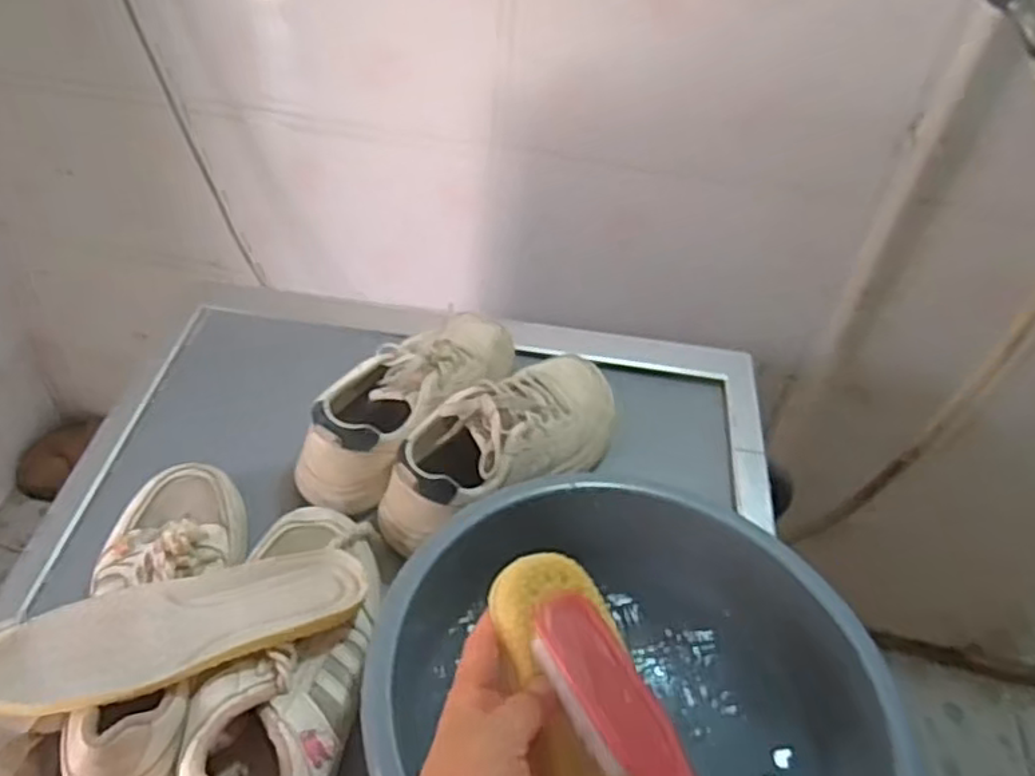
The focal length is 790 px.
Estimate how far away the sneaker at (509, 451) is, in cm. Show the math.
Edge pixels: (378, 504), (613, 393)
Actual size parallel to the image plane ≈ 21.4 cm
Apparent size = sqrt((613 - 378)^2 + (504 - 393)^2) = 260 px
Distance = focal length * actual size / apparent size = 790 * 21.4 / 260 = 65.0 cm
